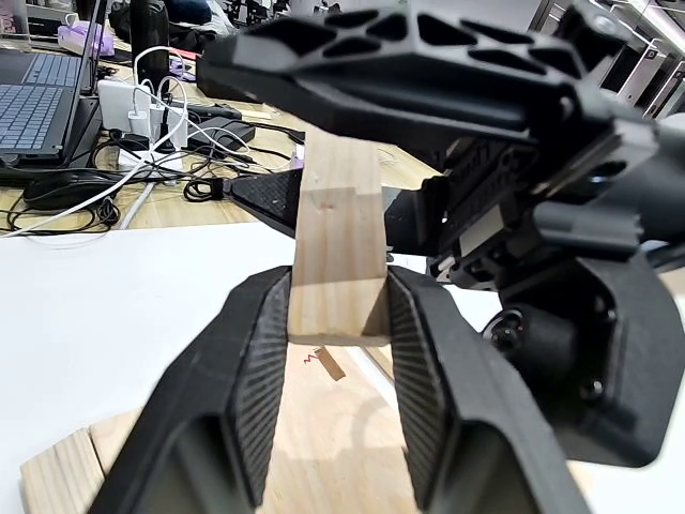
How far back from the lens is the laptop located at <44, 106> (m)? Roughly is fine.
approx. 0.58 metres
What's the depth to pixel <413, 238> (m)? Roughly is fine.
approx. 0.16 metres
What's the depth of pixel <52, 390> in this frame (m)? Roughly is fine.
approx. 0.25 metres
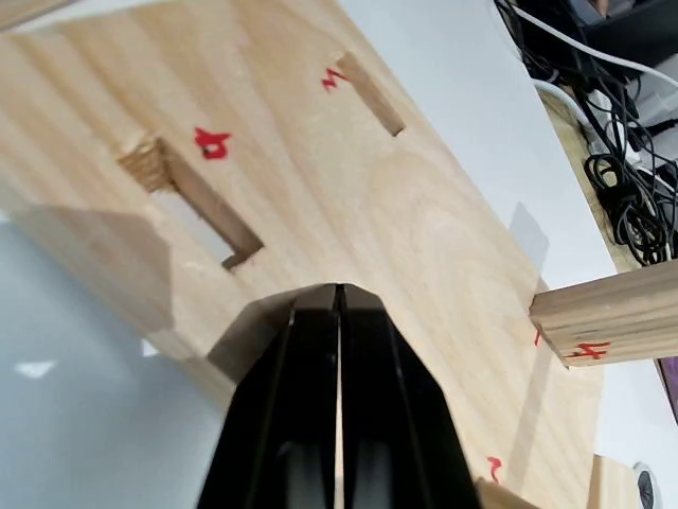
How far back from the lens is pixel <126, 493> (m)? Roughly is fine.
approx. 0.08 metres
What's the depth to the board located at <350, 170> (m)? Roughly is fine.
approx. 0.12 metres
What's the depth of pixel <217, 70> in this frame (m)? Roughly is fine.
approx. 0.10 metres
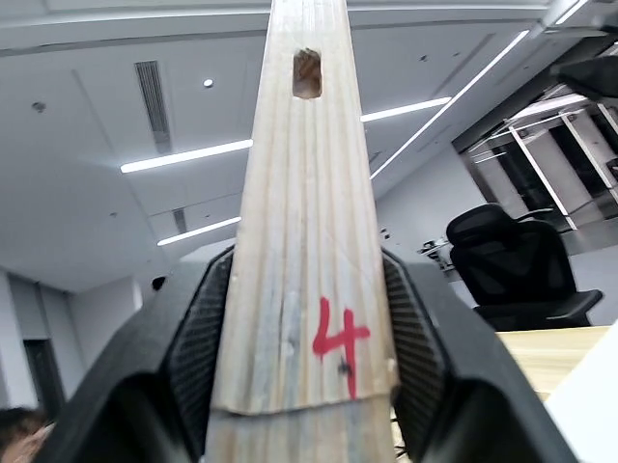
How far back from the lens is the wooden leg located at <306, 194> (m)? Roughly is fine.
approx. 0.08 metres
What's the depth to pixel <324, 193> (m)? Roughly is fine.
approx. 0.08 metres
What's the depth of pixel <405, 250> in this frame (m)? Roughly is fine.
approx. 0.08 metres
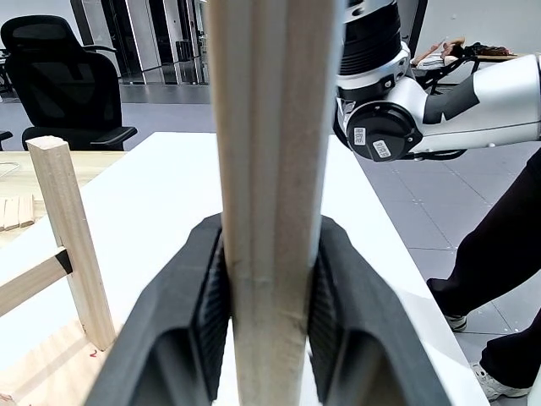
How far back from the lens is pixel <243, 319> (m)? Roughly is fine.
approx. 0.07 metres
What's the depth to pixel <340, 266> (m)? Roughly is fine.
approx. 0.06 metres
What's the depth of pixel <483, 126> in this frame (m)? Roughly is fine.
approx. 0.25 metres
